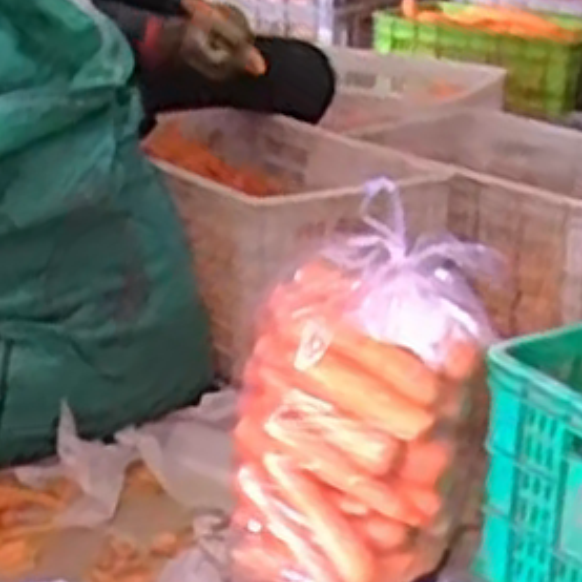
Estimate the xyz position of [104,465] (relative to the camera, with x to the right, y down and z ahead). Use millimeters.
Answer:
(-209, 197, 1575)

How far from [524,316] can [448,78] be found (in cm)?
75.5

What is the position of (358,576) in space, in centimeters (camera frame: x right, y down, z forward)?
(6.4, 27.2, 130.7)

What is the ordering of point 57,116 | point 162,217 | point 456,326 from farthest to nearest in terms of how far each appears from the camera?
point 162,217 → point 57,116 → point 456,326

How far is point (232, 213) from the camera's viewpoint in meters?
1.799

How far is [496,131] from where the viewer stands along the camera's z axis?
2.255 meters

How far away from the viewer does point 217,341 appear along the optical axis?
1.799m

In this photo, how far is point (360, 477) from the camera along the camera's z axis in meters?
1.285

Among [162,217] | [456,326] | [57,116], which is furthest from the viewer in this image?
[162,217]

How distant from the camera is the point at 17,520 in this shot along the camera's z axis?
149.5cm

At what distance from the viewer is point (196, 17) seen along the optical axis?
2061 millimetres

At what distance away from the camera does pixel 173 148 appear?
7.043ft

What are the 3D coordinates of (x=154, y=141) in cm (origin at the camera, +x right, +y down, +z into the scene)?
(-20.2, -22.2, 211.6)

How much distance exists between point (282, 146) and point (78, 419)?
748mm

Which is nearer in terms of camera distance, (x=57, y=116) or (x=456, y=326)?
(x=456, y=326)

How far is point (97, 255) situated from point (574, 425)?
608 millimetres

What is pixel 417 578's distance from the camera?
1.321 m

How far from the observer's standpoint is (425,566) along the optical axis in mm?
1323

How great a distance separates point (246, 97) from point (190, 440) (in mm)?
733

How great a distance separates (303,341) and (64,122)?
16.14 inches

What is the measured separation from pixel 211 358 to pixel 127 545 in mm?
377

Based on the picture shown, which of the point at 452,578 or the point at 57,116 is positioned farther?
the point at 57,116

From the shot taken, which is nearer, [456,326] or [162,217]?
[456,326]
